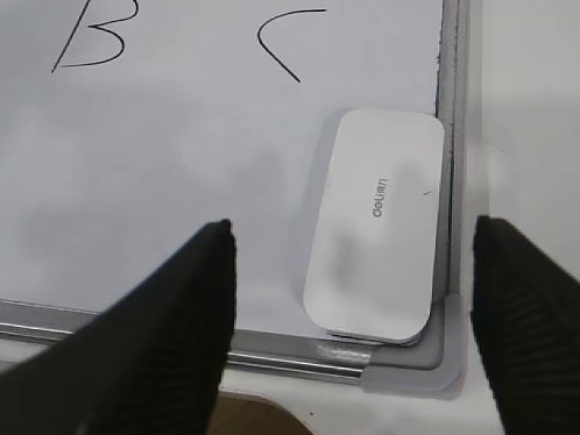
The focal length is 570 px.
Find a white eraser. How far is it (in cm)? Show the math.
Location: (377, 223)
Edges: (317, 213), (436, 232)
Size in the image = sqrt((436 - 317)^2 + (232 - 213)^2) = 121 px
True size: about 6.0 cm
Depth = focal length * true size / size in the image = 570 * 6.0 / 121 = 28.3 cm
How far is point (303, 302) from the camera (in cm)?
29.8
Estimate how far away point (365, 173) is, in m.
0.303
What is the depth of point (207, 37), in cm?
41.3
